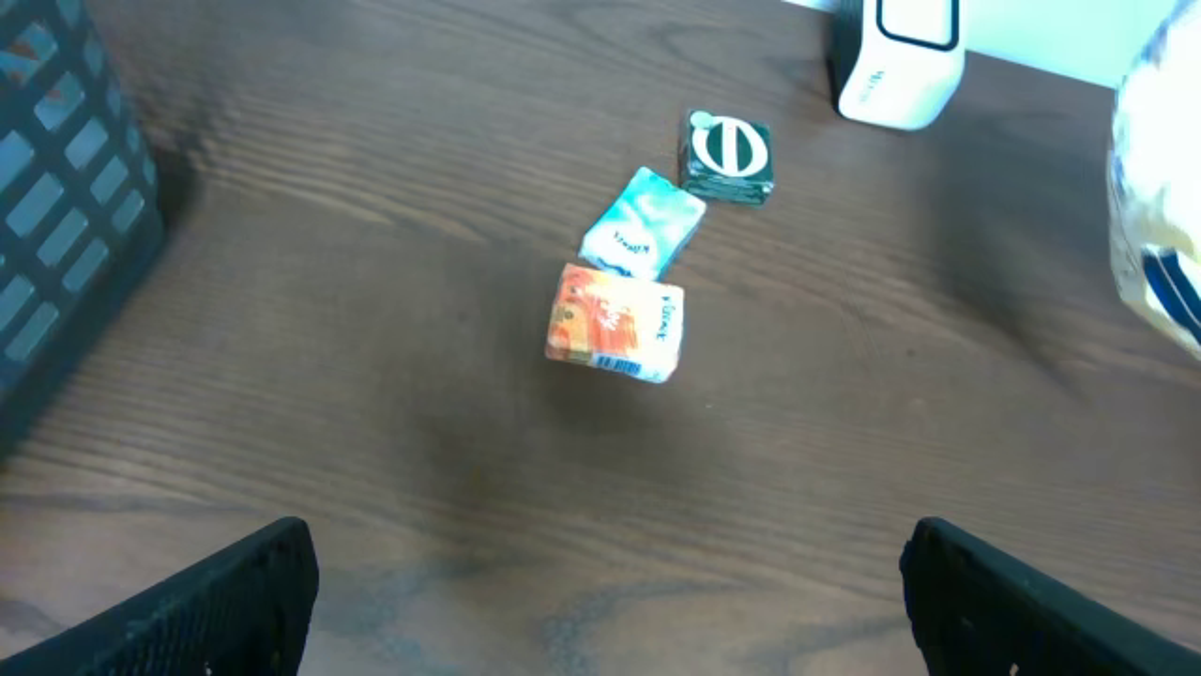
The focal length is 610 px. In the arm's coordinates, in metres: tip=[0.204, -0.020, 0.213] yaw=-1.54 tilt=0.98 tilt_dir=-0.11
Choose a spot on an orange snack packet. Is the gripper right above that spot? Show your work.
Orange snack packet: at (614, 331)
Going straight down, the gripper lands at: (505, 635)
Error right in the image ~ 0.046 m
Error up in the image ~ 0.154 m
Image right, in the arm's axes = (cos(yaw), sin(yaw)) = (cos(-1.54), sin(-1.54)) = (0.031, -1.000)
Image up, in the arm's axes = (-sin(yaw), cos(yaw)) = (1.000, 0.031)
Move = error right * image right + error up * image up = 0.046 * (0.031, -1.000) + 0.154 * (1.000, 0.031) = (0.155, -0.041) m
New position = tip + move = (0.204, -0.020) + (0.155, -0.041) = (0.359, -0.061) m
Distance to move = sqrt(0.155**2 + (-0.041)**2) = 0.160 m
Lined up (within 0.02 m)? 0.160 >= 0.02, so no
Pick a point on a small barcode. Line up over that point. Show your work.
Small barcode: at (627, 367)
Going straight down, the gripper lands at: (505, 635)
Error right in the image ~ 0.056 m
Error up in the image ~ 0.137 m
Image right, in the arm's axes = (cos(yaw), sin(yaw)) = (cos(-1.54), sin(-1.54)) = (0.031, -1.000)
Image up, in the arm's axes = (-sin(yaw), cos(yaw)) = (1.000, 0.031)
Move = error right * image right + error up * image up = 0.056 * (0.031, -1.000) + 0.137 * (1.000, 0.031) = (0.139, -0.052) m
New position = tip + move = (0.204, -0.020) + (0.139, -0.052) = (0.343, -0.072) m
Distance to move = sqrt(0.139**2 + (-0.052)**2) = 0.148 m
Already lined up (within 0.02 m)? 0.148 >= 0.02, so no
